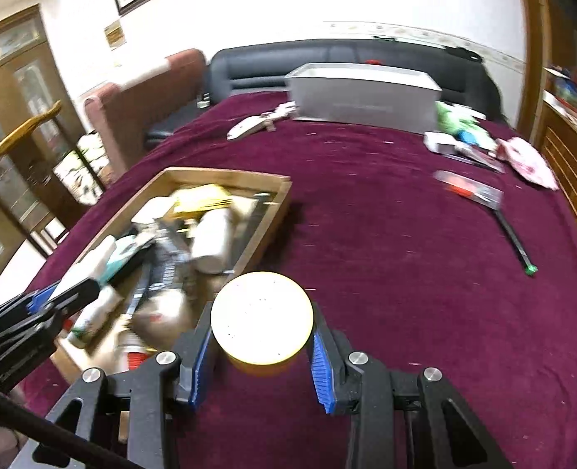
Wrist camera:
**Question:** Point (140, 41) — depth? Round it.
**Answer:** approx. 143 cm

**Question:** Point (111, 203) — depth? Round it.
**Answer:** approx. 36 cm

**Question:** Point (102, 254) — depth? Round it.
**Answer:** approx. 18 cm

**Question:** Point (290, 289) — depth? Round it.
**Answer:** approx. 10 cm

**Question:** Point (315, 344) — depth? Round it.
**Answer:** approx. 9 cm

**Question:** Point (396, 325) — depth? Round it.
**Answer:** approx. 19 cm

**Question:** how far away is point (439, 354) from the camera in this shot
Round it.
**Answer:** approx. 17 cm

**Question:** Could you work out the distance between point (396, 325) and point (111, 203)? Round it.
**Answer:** approx. 44 cm

